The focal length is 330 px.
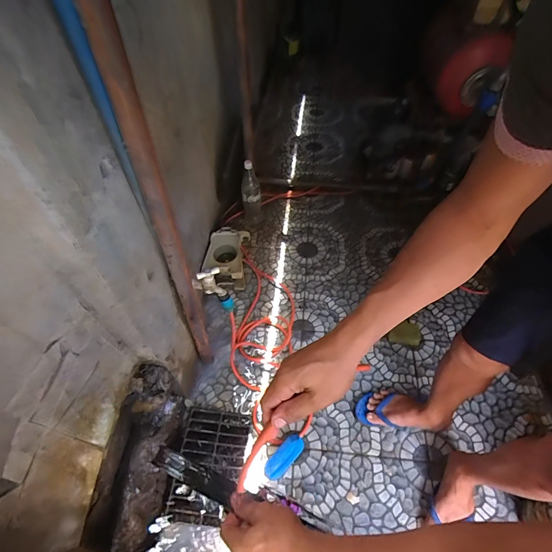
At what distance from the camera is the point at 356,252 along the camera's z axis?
4.779ft

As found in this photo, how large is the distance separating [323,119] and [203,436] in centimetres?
193.3

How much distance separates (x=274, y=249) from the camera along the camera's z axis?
1497 mm

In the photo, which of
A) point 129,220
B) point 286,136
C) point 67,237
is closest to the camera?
point 67,237

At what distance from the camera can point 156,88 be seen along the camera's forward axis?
0.86 meters

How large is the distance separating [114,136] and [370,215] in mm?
1285

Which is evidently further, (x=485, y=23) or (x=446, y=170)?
(x=446, y=170)

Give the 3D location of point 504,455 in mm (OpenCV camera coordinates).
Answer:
(499, 392, 721)

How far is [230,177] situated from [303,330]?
0.73m

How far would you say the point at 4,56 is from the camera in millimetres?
363

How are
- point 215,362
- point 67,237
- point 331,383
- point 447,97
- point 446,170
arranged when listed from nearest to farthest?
1. point 331,383
2. point 67,237
3. point 215,362
4. point 447,97
5. point 446,170

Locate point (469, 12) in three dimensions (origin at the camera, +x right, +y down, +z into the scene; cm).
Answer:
(82.4, -112.5, 141.0)

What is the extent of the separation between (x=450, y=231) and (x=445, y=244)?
16 millimetres

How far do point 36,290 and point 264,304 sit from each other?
0.86 meters

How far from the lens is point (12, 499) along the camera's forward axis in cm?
49.9

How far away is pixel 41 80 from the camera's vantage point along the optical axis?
1.343 feet

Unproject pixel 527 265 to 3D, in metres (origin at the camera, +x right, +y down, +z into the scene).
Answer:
(0.432, -0.018, 0.568)

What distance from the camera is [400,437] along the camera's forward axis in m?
1.01

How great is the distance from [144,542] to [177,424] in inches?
12.74

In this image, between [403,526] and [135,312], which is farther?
[403,526]

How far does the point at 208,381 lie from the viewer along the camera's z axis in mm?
1138

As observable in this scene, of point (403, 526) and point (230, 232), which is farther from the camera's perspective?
point (230, 232)

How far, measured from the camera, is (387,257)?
1419 mm
